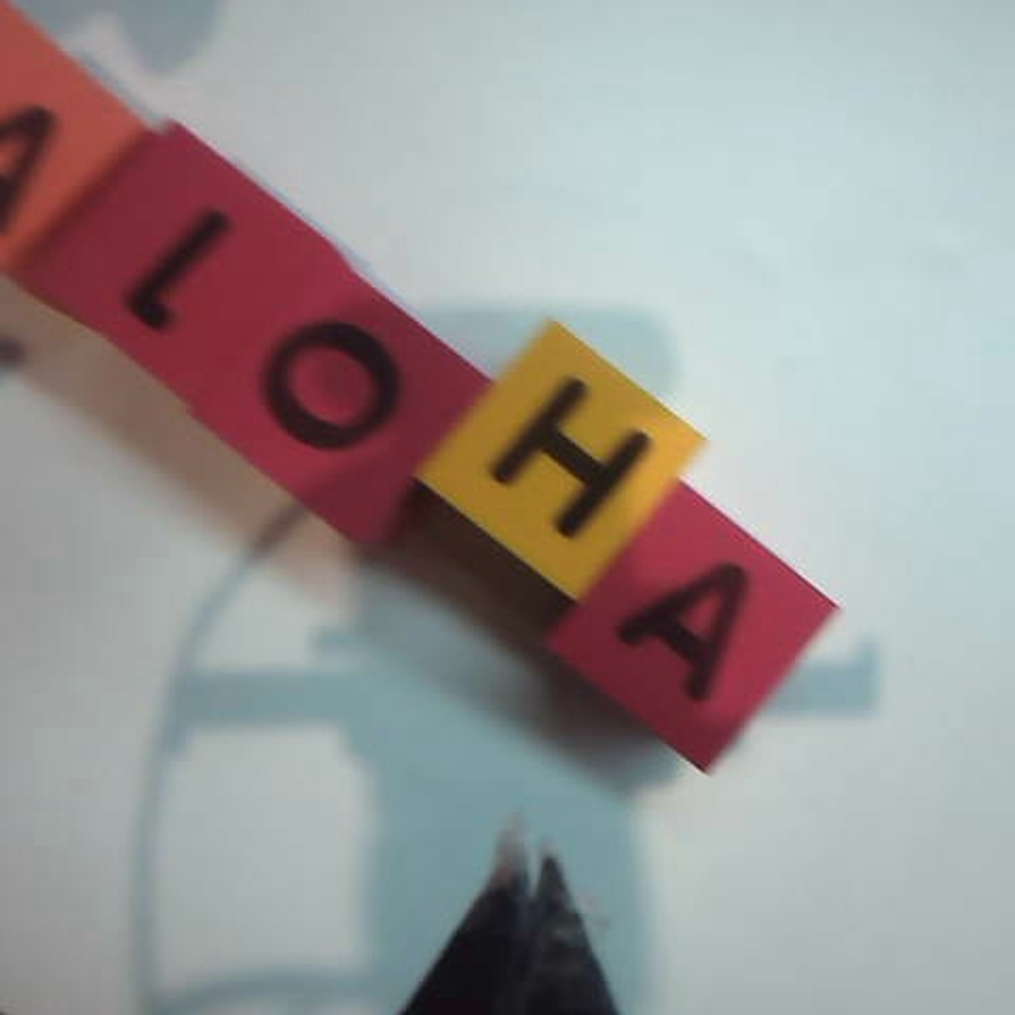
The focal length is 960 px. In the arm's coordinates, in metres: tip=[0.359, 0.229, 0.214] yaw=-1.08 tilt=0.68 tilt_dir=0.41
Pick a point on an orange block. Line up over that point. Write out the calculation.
Orange block: pixel (32, 132)
Spot straight below the gripper: (558, 712)
Gap right in the image ≈ -0.126 m
Gap up in the image ≈ 0.138 m
Image right, in the arm's axes = (cos(yaw), sin(yaw)) = (cos(-1.08), sin(-1.08)) = (0.471, -0.882)
Image up, in the arm's axes = (-sin(yaw), cos(yaw)) = (0.882, 0.471)
Move = gap right × image right + gap up × image up = -0.126 × (0.471, -0.882) + 0.138 × (0.882, 0.471) = (0.062, 0.176) m
New position = tip + move = (0.359, 0.229) + (0.062, 0.176) = (0.421, 0.405) m
Distance to move = √(0.062² + 0.176²) = 0.187 m
Lined up before moving (within 0.02 m)? 0.187 ≥ 0.02, so no
